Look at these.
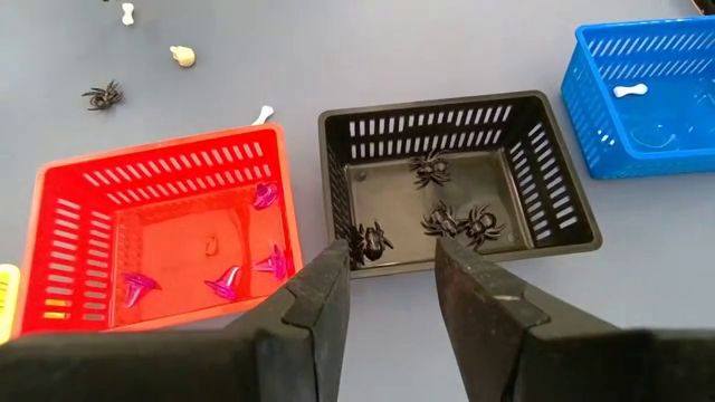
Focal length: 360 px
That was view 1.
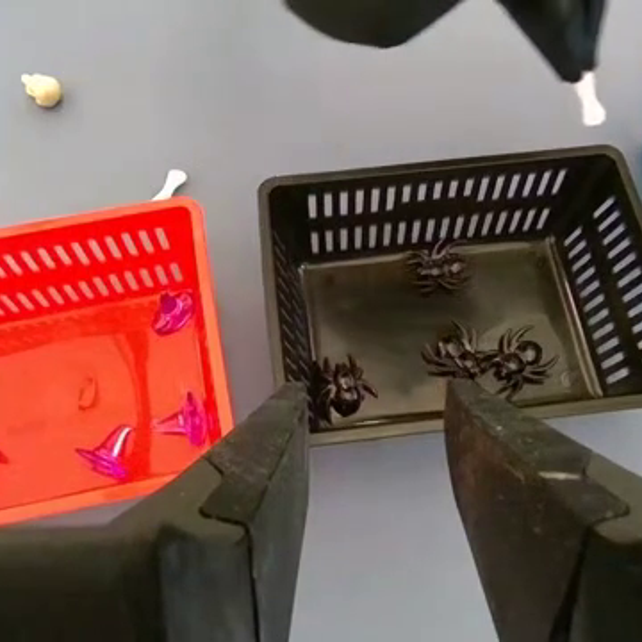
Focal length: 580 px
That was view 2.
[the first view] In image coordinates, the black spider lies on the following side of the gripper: left.
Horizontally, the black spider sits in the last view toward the right.
